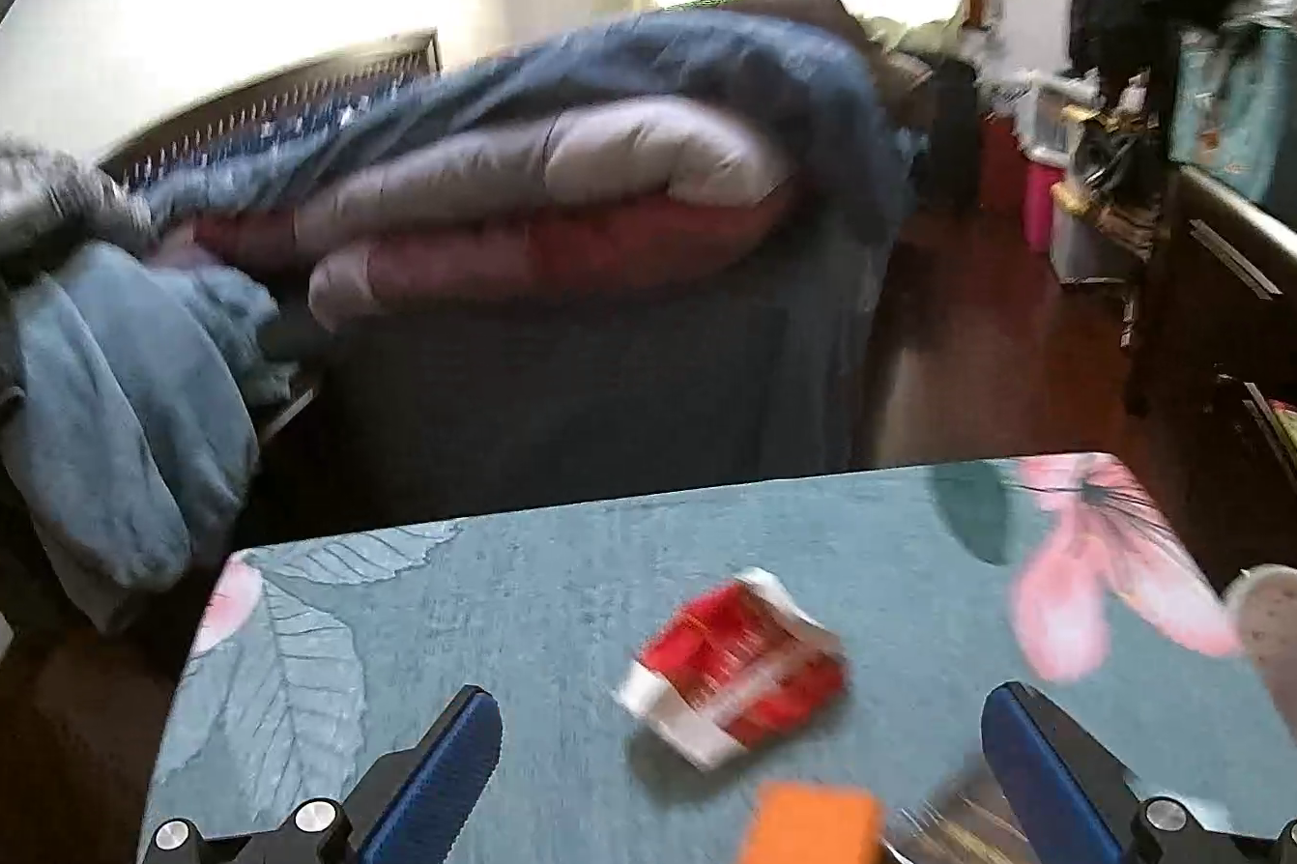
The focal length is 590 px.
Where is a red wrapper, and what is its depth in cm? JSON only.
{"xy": [736, 681], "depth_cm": 19.9}
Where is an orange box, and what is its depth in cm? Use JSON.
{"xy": [809, 856], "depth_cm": 14.4}
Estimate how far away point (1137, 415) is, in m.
1.165
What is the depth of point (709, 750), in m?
0.190
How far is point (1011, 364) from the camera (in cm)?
138.1
